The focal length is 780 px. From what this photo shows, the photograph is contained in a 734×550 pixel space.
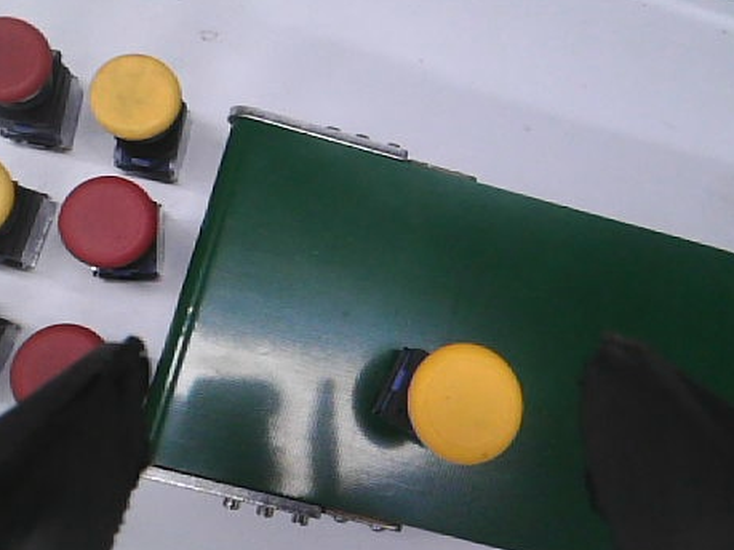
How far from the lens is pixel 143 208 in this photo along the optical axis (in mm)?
319

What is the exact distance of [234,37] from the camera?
411 mm

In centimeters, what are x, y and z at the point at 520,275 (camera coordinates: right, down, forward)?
(6.7, 0.0, 34.3)

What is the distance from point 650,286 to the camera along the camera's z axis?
350mm

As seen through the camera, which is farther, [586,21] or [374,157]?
[586,21]

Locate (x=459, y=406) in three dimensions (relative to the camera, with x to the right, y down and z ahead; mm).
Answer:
(30, 42, 256)

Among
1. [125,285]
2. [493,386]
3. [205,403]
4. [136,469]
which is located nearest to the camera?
[136,469]

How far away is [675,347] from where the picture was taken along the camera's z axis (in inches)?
13.68

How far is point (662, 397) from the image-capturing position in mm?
96

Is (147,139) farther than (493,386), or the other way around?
(147,139)

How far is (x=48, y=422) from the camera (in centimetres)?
8.8

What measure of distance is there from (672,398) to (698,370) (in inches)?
10.87

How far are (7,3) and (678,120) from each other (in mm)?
368

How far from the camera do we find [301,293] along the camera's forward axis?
329mm

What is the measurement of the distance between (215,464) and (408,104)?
212mm

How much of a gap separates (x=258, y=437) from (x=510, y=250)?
0.133 meters

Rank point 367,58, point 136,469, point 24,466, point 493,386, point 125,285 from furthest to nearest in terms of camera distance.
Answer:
point 367,58 > point 125,285 > point 493,386 > point 136,469 > point 24,466

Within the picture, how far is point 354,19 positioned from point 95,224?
189 millimetres

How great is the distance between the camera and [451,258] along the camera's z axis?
0.340 metres

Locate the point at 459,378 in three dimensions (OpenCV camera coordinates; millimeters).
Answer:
(30, 33, 257)

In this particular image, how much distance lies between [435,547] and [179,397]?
155mm

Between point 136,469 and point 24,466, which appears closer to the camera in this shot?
point 24,466

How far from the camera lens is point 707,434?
0.283 ft
